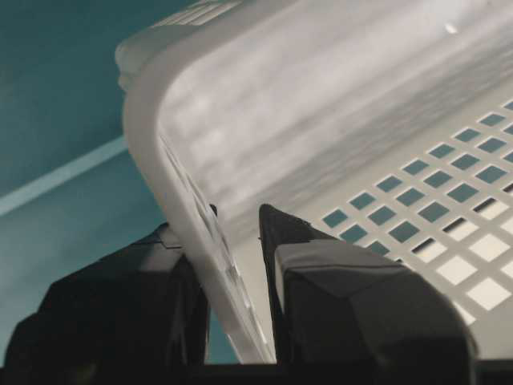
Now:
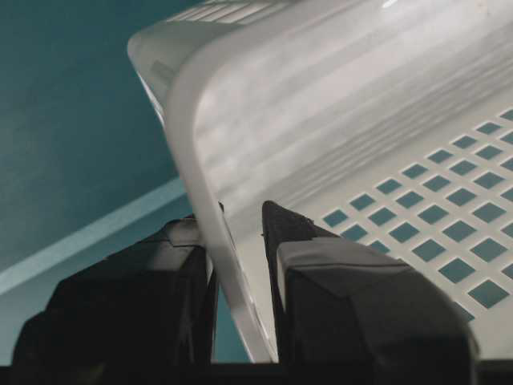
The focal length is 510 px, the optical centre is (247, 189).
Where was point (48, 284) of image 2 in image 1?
out of view
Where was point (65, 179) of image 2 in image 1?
out of view
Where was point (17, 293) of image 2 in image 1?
out of view
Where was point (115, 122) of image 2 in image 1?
[31, 114]
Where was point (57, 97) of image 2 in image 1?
out of view
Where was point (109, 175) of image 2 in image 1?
[28, 154]
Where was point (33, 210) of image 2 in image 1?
out of view
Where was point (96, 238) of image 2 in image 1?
[21, 204]
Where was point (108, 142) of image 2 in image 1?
[26, 129]
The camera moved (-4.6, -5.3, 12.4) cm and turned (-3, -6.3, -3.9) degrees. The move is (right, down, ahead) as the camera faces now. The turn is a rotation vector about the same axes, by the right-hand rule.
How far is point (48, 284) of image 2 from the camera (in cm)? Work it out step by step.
In image 1: out of view, so can't triangulate
Depth ~ 32.1 cm
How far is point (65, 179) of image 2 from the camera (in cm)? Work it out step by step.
In image 1: out of view, so can't triangulate
Depth ~ 30.0 cm
